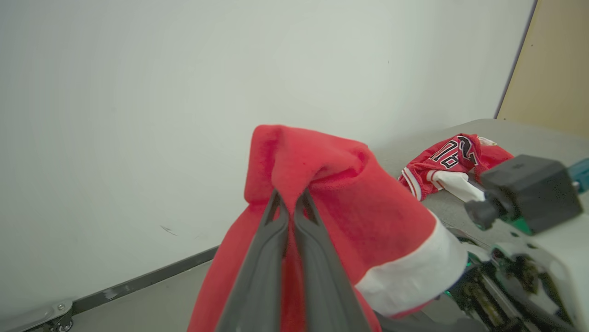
Looking at the point at [117, 68] and the point at [196, 108], what sits nearer the lens is the point at [117, 68].
Between the point at [431, 159] and the point at [234, 97], the lens is nearest to the point at [431, 159].
The point at [234, 97] lies at a distance from the point at [411, 105] of about eighty-three centimetres.
The distance of the point at [431, 159] from the point at [79, 319] is about one hundred two centimetres.
The point at [296, 82] appears at a camera distance of sixty-nine centimetres.
From the look of it, the point at [79, 319] is fifty-nine centimetres from the camera.
The point at [411, 105] is at a depth of one hundred three centimetres.
Straight-line distance, the point at [117, 68] to the point at [196, 108]: eighteen centimetres.
